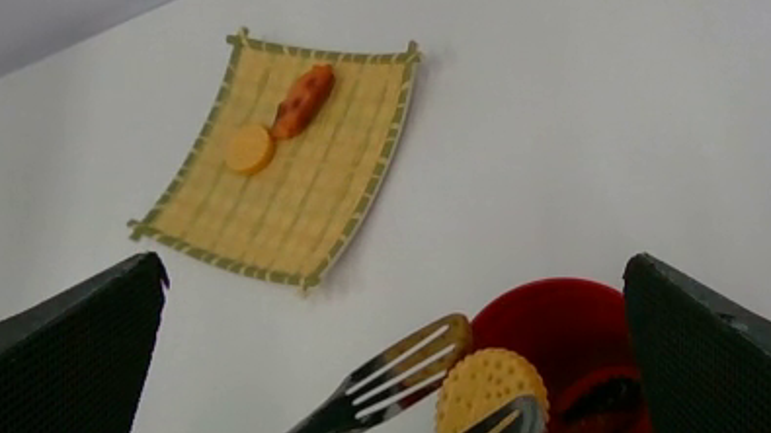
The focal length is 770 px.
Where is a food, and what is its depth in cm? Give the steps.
Location: (313, 88)
Edges: (276, 140), (328, 65)
Apparent size = sqrt((328 - 276)^2 + (140 - 65)^2) = 91 px
Actual size ≈ 7.9 cm
Depth = focal length * actual size / apparent size = 770 * 7.9 / 91 = 66.8 cm
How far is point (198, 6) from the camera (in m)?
0.825
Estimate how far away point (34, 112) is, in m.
0.869
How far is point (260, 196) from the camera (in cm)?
64.5
